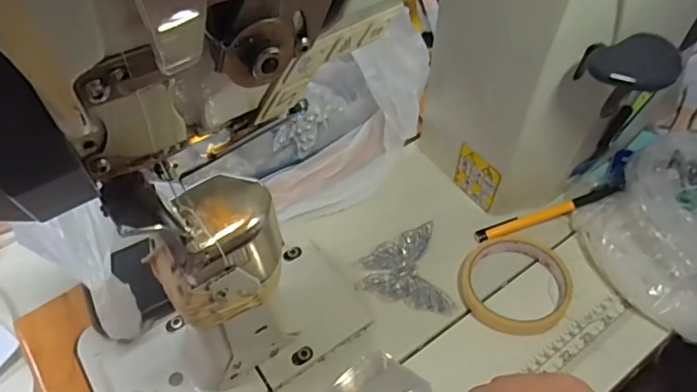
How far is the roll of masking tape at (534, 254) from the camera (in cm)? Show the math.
Edges: (458, 286), (573, 286)
Actual size ≈ 9.9 cm
Apparent size = 573 − 458 = 115 px
Focal length ≈ 530 px
Depth = focal length × actual size ÷ apparent size = 530 × 9.9 ÷ 115 = 45.6 cm
